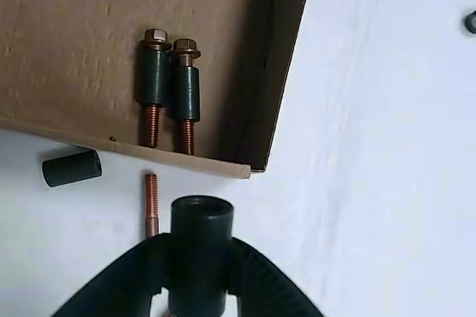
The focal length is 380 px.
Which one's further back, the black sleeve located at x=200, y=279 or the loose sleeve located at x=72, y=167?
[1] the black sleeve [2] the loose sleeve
[2]

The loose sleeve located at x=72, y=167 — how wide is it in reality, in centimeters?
1.8 centimeters

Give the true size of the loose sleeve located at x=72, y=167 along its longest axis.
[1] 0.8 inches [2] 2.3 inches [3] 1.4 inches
[3]

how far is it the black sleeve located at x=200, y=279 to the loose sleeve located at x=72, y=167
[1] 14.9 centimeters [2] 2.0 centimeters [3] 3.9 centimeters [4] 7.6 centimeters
[1]

